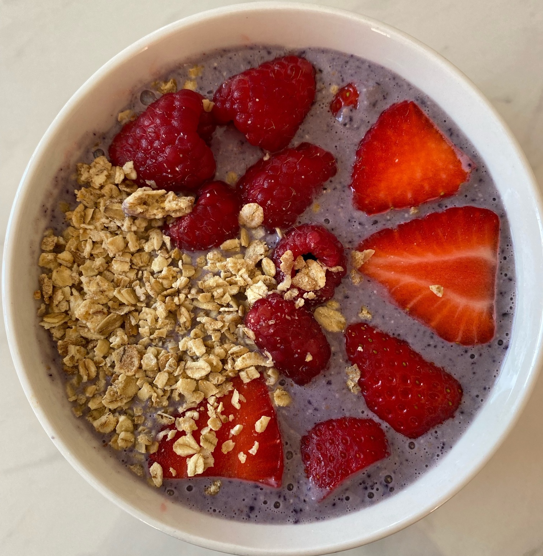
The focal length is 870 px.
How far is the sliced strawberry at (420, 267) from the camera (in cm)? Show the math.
Endpoints: (360, 270), (496, 270)
Physical span ≈ 3.6 cm
Apparent span = 496 - 360 = 136 px
Depth = focal length × physical span / apparent span = 870 × 3.6 / 136 = 23.0 cm
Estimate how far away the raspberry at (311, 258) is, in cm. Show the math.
Endpoints: (309, 224), (309, 307)
Physical span ≈ 2.1 cm
Apparent span = 307 - 224 = 83 px
Depth = focal length × physical span / apparent span = 870 × 2.1 / 83 = 22.0 cm
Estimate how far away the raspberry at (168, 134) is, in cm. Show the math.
Endpoints: (109, 155), (213, 155)
Physical span ≈ 2.7 cm
Apparent span = 213 - 109 = 104 px
Depth = focal length × physical span / apparent span = 870 × 2.7 / 104 = 22.6 cm
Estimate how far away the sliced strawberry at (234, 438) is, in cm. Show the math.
Endpoints: (149, 457), (283, 457)
Physical span ≈ 3.5 cm
Apparent span = 283 - 149 = 134 px
Depth = focal length × physical span / apparent span = 870 × 3.5 / 134 = 22.7 cm
